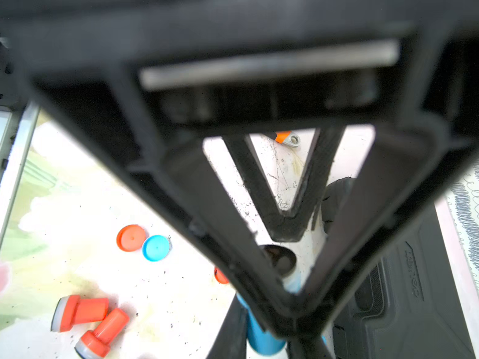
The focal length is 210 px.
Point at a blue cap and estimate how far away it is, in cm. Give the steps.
Location: (158, 245)
Edge pixels: (147, 238), (165, 256)
Apparent size = √((165 - 147)² + (256 - 238)²) = 25 px
Actual size ≈ 2.7 cm
Depth = focal length × actual size / apparent size = 210 × 2.7 / 25 = 22.7 cm
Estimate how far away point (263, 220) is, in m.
0.102
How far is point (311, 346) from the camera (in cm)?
6.0
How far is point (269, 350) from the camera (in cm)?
6.6
